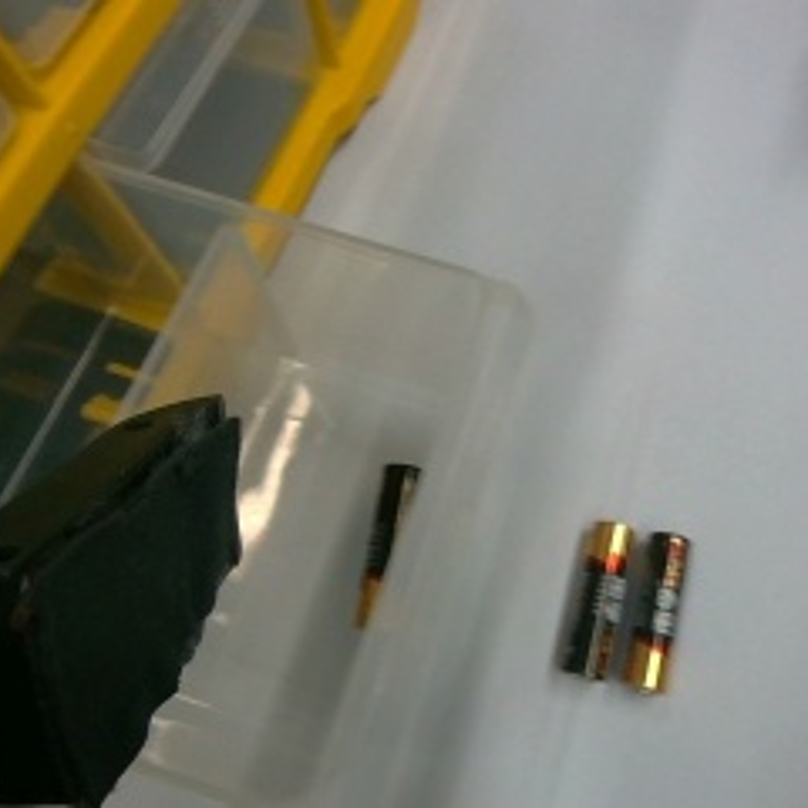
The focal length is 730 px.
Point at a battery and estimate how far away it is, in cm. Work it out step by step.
Position in the image: (611, 536)
Opposite edges: (584, 674), (615, 522)
Size in the image = sqrt((615 - 584)^2 + (674 - 522)^2) = 155 px
Physical size: about 4.8 cm
Distance from the camera = focal length * physical size / size in the image = 730 * 4.8 / 155 = 22.6 cm
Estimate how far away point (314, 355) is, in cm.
24.2
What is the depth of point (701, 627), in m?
0.237
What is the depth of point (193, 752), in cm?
22.0
